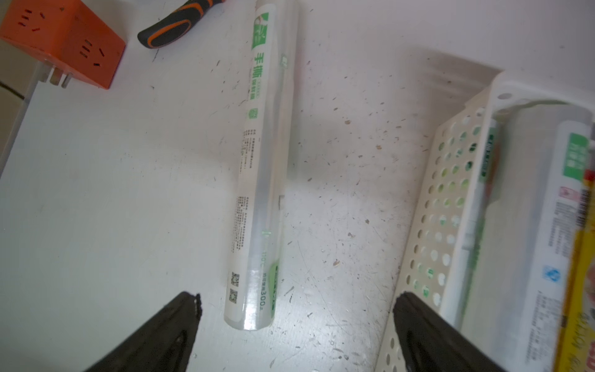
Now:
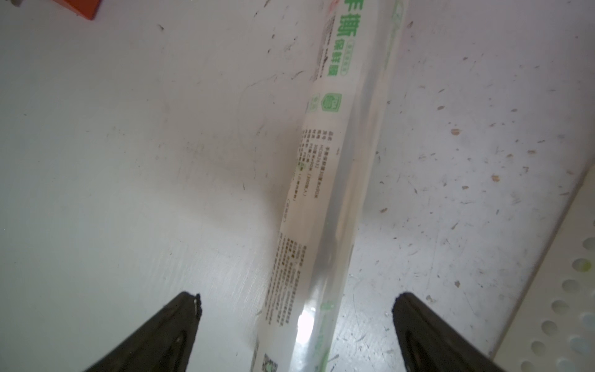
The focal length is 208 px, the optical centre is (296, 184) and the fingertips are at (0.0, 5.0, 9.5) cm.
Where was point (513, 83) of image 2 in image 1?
[378, 87]
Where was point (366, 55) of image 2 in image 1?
[268, 85]
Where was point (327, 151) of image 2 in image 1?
[253, 140]
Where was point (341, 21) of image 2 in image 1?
[254, 70]
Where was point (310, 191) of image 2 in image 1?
[247, 165]
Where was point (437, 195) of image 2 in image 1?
[343, 164]
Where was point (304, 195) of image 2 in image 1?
[244, 168]
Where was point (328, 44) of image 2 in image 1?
[249, 83]
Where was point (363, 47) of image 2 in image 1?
[265, 82]
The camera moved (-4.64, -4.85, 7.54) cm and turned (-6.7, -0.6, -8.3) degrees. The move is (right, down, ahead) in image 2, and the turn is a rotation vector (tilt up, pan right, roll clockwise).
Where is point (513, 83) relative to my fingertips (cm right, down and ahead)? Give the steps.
In image 1: (378, 87)
Lens distortion: small
With the camera's turn undone = (378, 87) rotated by (6.7, 0.6, 8.3) degrees = (402, 69)
Shift in x = 402 - 513 = -111 px
Pixels from centre = 402 - 296 = 106 px
Depth = (focal length * move right - pixels from centre * move ahead) / shift = (208 * (-4.64) - 106 * 7.54) / (-111) = (-965.12 - 799.24) / (-111) = -1764.36 / (-111) = 15.9 cm
Right of the camera: about 16.7 cm
Down from the camera: about -7.3 cm
Offset = (right, down, depth) - fingertips = (16.7, -7.3, 15.9) - (0.0, 5.0, 9.5) = (16.7, -12.3, 6.4) cm
Between the fingers? no
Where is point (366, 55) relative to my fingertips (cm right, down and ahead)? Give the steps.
In image 1: (268, 85)
Lens distortion: small
With the camera's turn undone = (268, 85) rotated by (6.7, 0.6, 8.3) degrees = (286, 50)
Shift in x = 286 - 366 = -80 px
Pixels from centre = 286 - 296 = -10 px
Depth = (focal length * move right - pixels from centre * move ahead) / shift = (208 * (-4.64) - (-10) * 7.54) / (-80) = (-965.12 - (-75.4)) / (-80) = -889.72 / (-80) = 11.1 cm
Right of the camera: about 3.7 cm
Down from the camera: about -6.5 cm
Offset = (right, down, depth) - fingertips = (3.7, -6.5, 11.1) - (0.0, 5.0, 9.5) = (3.7, -11.5, 1.6) cm
Between the fingers? no
